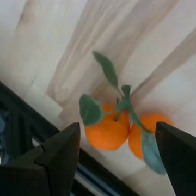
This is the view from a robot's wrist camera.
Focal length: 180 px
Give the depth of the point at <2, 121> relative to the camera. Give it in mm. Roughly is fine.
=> 196 millimeters
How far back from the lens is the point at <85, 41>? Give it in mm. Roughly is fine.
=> 170 millimeters
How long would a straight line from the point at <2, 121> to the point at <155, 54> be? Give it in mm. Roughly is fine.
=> 175 millimeters
